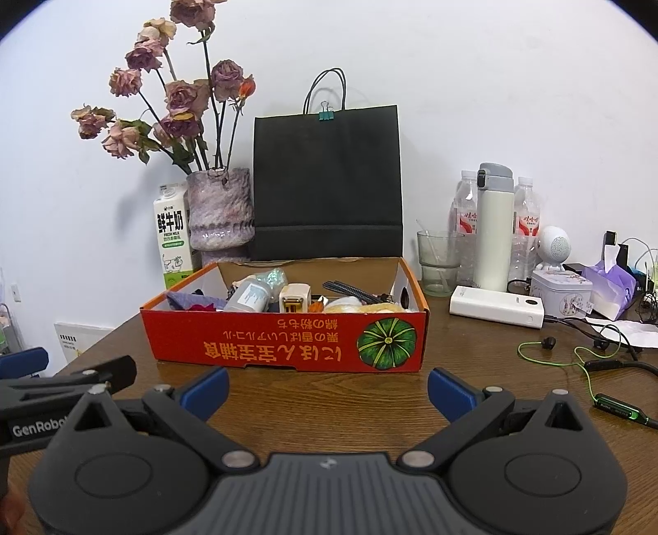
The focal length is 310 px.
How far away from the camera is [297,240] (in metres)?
0.518

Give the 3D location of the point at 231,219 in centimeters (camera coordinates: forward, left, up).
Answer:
(52.0, 17.7, 13.8)

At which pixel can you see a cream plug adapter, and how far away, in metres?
(294, 303), 0.351 metres

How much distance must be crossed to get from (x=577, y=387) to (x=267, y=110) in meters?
0.699

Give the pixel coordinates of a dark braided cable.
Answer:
(349, 291)

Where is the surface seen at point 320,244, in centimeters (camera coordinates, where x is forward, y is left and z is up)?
(51.6, 1.6, 8.9)

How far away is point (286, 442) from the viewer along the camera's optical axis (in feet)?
0.748

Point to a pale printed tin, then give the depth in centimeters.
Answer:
(561,291), 37.7 centimeters

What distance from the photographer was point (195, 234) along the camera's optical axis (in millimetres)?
529

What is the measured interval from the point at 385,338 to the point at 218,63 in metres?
0.480

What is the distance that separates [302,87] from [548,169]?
1.827 feet

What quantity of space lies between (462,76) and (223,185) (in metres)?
0.530

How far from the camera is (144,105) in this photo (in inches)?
21.99

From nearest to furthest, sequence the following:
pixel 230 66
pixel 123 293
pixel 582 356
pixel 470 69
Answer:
pixel 582 356, pixel 230 66, pixel 470 69, pixel 123 293

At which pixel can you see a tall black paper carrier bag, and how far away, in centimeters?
(326, 185), 48.8 centimeters

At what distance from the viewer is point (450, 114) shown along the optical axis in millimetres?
503

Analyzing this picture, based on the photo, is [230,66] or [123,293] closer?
[230,66]

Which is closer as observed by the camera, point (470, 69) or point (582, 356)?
point (582, 356)

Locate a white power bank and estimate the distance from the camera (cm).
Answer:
(495, 312), 40.1 cm

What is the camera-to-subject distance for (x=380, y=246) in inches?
19.59

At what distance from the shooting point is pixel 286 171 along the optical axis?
489 mm

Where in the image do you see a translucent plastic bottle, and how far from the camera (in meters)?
(249,297), 0.357 meters

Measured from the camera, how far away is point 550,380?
0.866ft
